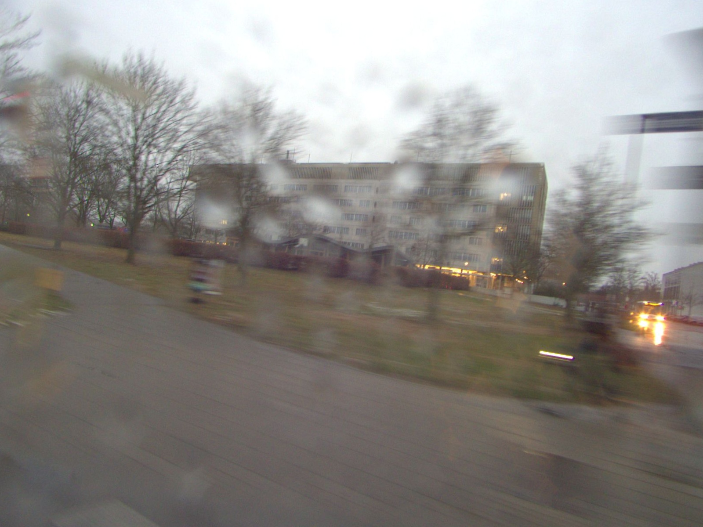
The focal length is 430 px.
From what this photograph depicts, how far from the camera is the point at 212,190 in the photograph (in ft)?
34.7

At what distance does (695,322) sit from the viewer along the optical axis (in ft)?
14.2

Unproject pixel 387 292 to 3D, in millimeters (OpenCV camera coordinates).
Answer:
(3063, 2450, 37939)

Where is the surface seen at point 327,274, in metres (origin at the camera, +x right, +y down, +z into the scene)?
(-2.43, 1.09, 42.52)

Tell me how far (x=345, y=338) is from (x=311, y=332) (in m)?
0.77

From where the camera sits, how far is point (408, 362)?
7882 millimetres

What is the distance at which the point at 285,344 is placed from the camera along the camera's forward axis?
7839 millimetres

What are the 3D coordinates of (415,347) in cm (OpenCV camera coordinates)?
(144, 182, 981)

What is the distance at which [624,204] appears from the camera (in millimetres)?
22030

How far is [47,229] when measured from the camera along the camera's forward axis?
168 inches

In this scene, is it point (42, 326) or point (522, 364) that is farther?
point (522, 364)

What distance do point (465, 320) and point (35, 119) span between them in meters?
19.9

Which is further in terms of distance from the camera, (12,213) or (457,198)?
(457,198)

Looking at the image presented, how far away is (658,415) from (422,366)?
3.69 m

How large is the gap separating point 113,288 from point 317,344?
745cm

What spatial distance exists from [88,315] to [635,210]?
24.0 m

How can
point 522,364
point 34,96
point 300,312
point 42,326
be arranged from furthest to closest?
point 300,312 → point 522,364 → point 42,326 → point 34,96

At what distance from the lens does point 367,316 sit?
52.1ft

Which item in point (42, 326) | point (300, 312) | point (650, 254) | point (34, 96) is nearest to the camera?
point (34, 96)

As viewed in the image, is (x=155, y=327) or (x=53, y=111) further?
(x=155, y=327)

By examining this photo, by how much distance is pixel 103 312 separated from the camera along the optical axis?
834 centimetres

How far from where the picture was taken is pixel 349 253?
62.5m

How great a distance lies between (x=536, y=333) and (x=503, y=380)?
40.2 ft
